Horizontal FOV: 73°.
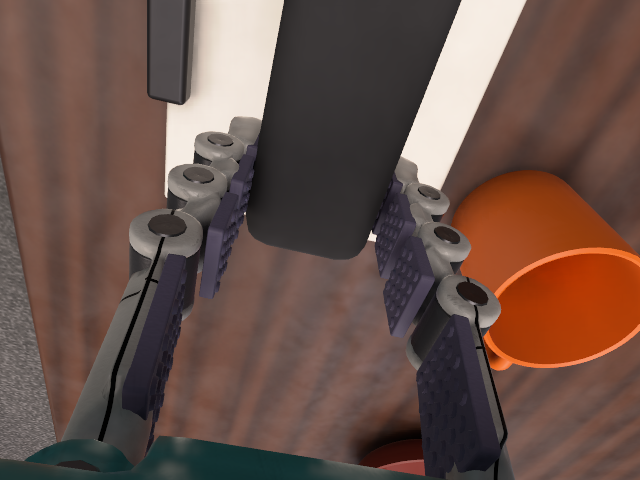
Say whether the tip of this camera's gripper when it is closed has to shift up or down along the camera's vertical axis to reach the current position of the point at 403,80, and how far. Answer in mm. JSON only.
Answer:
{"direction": "up", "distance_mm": 25}

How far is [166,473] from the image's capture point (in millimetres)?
44

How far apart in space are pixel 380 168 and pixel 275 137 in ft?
0.108

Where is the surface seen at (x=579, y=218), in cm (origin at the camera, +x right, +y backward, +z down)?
(16.0, -26.4, -1.3)

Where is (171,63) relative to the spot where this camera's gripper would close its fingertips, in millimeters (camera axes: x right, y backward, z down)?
(-91, -115, -90)

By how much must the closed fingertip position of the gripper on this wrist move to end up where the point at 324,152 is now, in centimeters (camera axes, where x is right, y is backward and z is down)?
(0.2, 2.2, -0.8)

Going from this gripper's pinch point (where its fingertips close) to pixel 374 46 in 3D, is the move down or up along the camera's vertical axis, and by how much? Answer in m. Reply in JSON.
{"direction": "up", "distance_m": 0.032}

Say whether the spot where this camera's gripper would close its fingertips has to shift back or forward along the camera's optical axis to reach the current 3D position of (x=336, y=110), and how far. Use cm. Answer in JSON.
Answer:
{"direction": "back", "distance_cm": 2.9}

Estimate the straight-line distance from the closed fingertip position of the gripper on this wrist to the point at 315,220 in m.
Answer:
0.014

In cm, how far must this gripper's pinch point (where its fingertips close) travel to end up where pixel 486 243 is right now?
17.9

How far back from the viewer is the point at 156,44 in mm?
257

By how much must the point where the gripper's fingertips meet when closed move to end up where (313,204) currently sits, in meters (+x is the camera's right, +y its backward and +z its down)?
(-0.002, 0.012, 0.007)

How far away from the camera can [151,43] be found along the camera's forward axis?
0.257m

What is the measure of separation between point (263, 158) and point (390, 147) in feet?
0.127

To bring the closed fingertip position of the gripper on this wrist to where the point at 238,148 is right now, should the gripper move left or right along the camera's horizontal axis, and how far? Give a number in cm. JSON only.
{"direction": "left", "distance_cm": 2.4}

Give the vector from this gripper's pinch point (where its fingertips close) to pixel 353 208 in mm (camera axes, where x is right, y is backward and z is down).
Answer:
(11, 11, 8)

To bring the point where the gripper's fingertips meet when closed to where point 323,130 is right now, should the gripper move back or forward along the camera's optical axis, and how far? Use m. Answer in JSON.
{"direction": "back", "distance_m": 0.026}

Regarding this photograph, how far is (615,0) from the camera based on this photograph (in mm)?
260

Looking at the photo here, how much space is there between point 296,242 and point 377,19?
72 millimetres

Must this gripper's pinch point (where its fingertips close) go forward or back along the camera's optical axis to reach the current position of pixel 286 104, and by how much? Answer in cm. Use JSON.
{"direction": "back", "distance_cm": 2.9}
